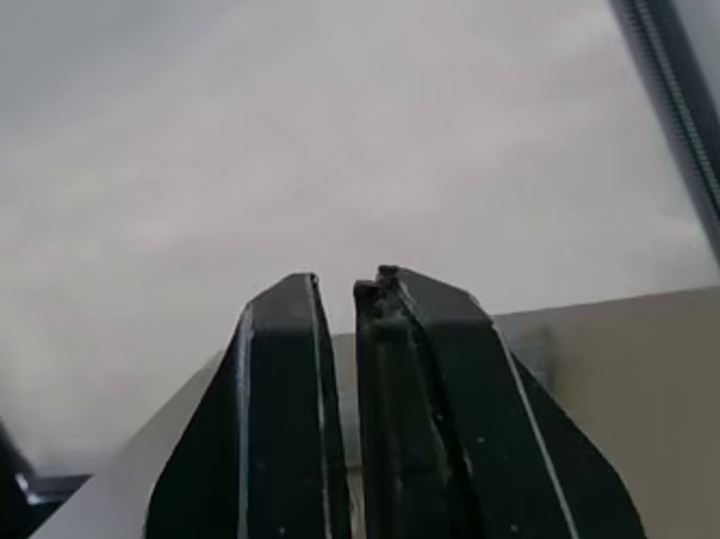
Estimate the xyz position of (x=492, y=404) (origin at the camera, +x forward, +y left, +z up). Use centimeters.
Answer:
(7.3, -1.1, -1.1)

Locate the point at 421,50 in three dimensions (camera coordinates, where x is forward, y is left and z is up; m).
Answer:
(0.867, -0.062, 0.223)

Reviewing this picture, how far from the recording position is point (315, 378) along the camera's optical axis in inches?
2.96

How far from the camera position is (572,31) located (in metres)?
0.794

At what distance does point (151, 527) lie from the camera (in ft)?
0.214

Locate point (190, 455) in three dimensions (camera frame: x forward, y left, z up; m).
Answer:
(0.070, 0.014, -0.015)

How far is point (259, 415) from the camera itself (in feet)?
0.232

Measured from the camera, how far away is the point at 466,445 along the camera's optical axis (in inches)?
2.72

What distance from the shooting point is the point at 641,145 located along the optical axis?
0.821m

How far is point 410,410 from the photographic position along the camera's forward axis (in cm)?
7.5

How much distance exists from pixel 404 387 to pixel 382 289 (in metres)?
0.017

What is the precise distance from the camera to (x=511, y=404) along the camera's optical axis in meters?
0.074

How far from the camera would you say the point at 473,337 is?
0.081 metres

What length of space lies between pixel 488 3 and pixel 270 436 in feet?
2.635
